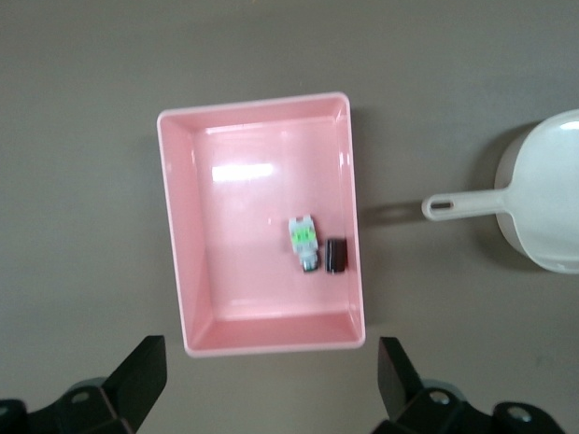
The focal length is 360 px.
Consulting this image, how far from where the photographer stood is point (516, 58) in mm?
518

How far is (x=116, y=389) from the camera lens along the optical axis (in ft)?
0.375

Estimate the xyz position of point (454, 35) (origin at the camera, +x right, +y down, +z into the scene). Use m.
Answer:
(0.239, -0.264, 0.520)

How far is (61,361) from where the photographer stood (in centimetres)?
60.0

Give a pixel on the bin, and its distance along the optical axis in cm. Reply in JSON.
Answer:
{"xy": [247, 273], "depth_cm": 57.1}

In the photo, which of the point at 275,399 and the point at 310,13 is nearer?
the point at 310,13

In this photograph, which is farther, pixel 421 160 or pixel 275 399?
pixel 275 399

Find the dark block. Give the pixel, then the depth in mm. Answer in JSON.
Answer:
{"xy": [335, 254], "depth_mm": 534}

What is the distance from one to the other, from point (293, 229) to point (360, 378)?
0.267m

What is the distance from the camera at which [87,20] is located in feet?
1.798

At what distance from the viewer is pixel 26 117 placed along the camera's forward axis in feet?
1.857

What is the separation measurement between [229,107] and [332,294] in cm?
31.5

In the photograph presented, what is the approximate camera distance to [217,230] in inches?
22.30

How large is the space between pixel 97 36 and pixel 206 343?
1.586ft

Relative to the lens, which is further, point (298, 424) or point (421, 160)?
point (298, 424)

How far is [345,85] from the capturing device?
0.535m

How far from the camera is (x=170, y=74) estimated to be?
54.8 cm

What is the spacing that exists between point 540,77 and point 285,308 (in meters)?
0.512

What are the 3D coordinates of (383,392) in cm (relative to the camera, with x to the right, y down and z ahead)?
(3.8, 7.1, 14.4)
